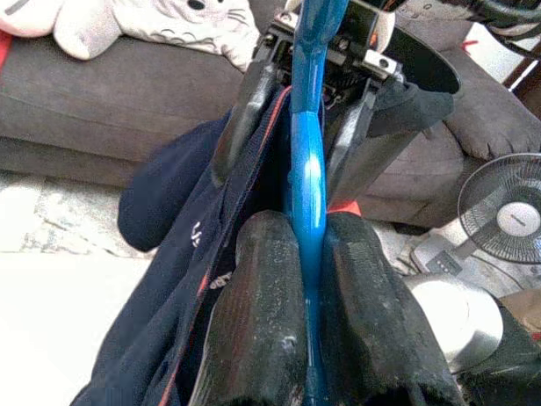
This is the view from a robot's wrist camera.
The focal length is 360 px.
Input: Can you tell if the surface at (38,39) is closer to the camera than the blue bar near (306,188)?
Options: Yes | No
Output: No
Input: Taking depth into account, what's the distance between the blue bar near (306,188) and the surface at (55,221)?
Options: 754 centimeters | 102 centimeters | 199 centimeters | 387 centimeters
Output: 102 centimeters
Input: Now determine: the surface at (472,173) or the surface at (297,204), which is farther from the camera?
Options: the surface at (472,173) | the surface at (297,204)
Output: the surface at (472,173)
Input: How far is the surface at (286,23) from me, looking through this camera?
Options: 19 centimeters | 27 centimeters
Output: 19 centimeters
